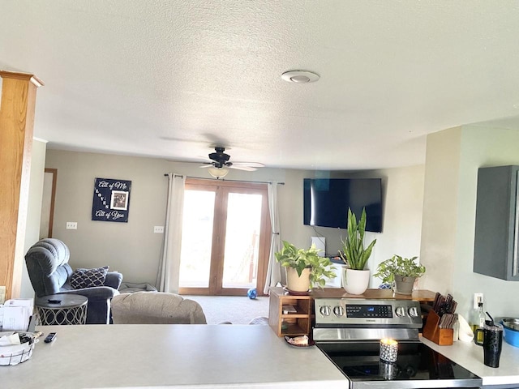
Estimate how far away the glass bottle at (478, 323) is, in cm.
235.4
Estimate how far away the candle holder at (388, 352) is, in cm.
187.8
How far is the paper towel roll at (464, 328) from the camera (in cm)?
221.9
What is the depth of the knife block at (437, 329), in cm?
215.4
